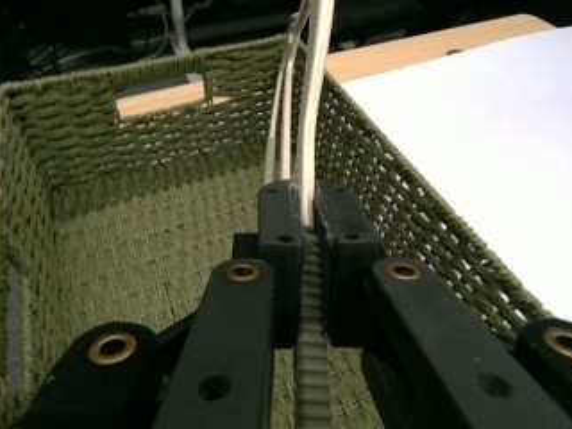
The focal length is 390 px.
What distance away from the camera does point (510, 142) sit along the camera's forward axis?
1.547 ft

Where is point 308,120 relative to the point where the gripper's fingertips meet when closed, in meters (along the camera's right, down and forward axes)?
(-0.001, -0.031, 0.006)

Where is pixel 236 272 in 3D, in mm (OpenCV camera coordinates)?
(-10, 12, 78)

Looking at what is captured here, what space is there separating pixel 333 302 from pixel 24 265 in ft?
0.793

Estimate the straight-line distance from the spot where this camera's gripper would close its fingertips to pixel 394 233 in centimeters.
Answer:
19.6

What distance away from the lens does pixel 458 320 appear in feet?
0.208

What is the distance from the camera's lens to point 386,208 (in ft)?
0.965

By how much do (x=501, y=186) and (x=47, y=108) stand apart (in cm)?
44.8

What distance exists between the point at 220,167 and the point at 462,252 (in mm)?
258

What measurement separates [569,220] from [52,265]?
1.599ft

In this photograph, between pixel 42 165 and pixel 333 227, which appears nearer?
pixel 333 227

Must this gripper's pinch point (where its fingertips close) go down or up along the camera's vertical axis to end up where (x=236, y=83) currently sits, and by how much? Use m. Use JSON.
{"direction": "up", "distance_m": 0.130}

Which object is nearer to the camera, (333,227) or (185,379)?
(185,379)

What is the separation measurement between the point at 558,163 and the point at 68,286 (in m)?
0.528

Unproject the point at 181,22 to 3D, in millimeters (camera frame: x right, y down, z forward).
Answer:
(-442, -813, 1623)

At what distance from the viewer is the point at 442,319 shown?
0.064 m

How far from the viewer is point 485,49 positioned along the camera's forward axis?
606 mm

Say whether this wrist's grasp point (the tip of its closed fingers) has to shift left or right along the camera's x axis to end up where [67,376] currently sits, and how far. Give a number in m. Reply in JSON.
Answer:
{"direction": "left", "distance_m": 0.039}

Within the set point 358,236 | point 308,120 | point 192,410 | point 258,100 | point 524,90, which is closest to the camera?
point 192,410

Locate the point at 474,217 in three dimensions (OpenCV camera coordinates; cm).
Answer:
(19.0, 0.3, 39.4)

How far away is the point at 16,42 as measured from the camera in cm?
153.8

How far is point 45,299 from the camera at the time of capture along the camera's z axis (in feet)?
0.888

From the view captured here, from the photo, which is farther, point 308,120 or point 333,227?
point 308,120

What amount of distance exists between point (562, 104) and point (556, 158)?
120 millimetres

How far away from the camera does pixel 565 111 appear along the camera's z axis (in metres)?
0.519

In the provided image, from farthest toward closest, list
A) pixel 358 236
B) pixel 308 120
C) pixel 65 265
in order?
pixel 65 265
pixel 308 120
pixel 358 236

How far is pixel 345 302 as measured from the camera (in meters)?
0.086
